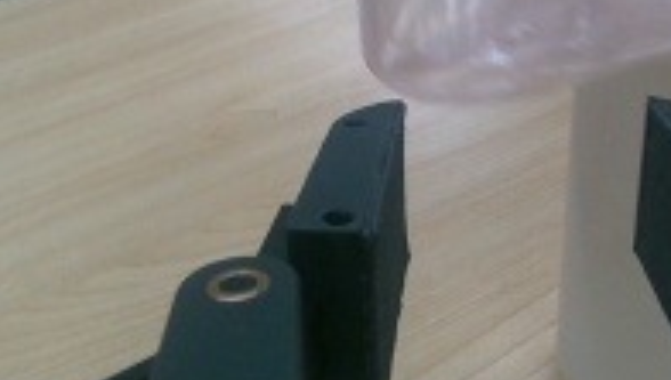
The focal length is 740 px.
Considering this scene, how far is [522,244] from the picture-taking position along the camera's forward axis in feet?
0.925

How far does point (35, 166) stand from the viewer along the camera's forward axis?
34.1cm

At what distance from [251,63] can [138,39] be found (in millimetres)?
69

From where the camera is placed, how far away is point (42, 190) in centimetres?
33.0

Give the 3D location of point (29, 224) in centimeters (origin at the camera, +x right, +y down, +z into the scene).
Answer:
(-11.9, 1.2, 31.7)

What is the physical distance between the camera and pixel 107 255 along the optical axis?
0.301 meters

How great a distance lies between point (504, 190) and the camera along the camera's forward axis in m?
0.303

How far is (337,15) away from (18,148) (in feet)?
0.556

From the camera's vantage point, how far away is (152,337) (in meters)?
0.272

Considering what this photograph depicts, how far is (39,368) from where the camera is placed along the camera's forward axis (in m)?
0.268

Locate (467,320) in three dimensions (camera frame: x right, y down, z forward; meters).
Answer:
(0.047, 0.045, 0.261)

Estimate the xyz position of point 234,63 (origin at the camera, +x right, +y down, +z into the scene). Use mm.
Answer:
(-50, -65, 382)

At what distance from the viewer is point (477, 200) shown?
0.985 ft

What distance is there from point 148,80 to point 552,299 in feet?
0.740

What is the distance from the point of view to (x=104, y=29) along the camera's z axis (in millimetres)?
417

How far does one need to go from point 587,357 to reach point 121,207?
0.638 feet

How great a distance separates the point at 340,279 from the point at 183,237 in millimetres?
235

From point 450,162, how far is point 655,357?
146mm
